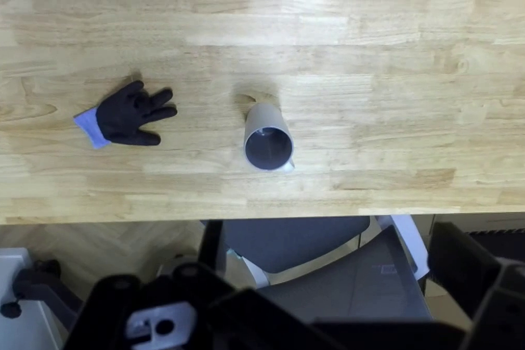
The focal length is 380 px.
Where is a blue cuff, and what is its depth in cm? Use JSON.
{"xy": [86, 118], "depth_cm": 71.9}
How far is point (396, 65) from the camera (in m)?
0.697
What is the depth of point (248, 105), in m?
0.726
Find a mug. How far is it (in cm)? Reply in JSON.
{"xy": [268, 141], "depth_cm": 73.5}
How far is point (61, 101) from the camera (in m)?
0.706
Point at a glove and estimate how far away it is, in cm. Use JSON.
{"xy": [130, 108], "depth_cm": 70.0}
